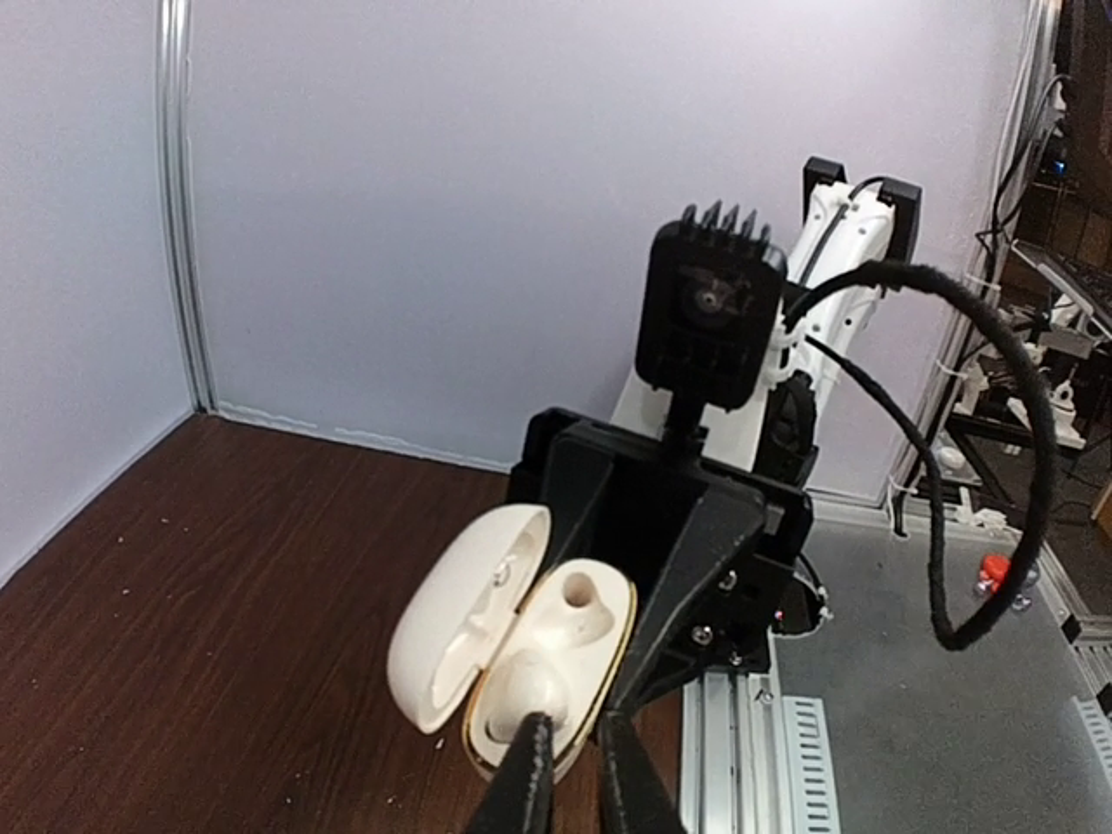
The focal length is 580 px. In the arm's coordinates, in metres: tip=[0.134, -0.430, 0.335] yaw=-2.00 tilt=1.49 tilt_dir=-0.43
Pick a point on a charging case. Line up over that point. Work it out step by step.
Charging case: pixel (542, 647)
Going straight down, the gripper lands at: (575, 750)
Error right in the picture ≈ -0.006 m
Error up in the picture ≈ 0.021 m
Picture right, in the arm's axes = (cos(yaw), sin(yaw)) = (cos(-2.00), sin(-2.00)) = (-0.416, -0.909)
Picture up, in the arm's axes = (-sin(yaw), cos(yaw)) = (0.909, -0.416)
Move = error right * picture right + error up * picture up = -0.006 * (-0.416, -0.909) + 0.021 * (0.909, -0.416) = (0.022, -0.003) m
New position = tip + move = (0.134, -0.430) + (0.022, -0.003) = (0.156, -0.433) m
Distance to move = sqrt(0.022^2 + (-0.003)^2) = 0.022 m
Lined up to begin with (within 0.02 m)? 0.022 >= 0.02, so no
